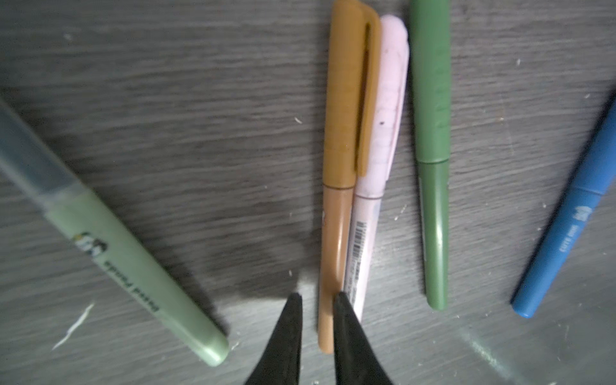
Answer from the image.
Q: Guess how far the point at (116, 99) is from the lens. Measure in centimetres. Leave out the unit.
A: 6.8
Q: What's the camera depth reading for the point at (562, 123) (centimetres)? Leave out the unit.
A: 11.5
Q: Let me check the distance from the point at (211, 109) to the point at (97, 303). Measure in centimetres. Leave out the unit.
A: 8.2
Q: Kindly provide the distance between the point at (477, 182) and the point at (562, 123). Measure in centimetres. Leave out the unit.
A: 5.7
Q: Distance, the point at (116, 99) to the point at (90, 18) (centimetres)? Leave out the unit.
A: 2.1
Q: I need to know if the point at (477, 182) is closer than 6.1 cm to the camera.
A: no
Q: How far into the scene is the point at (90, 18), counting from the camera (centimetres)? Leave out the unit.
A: 6.2
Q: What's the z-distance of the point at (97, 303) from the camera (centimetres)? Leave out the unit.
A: 8.2
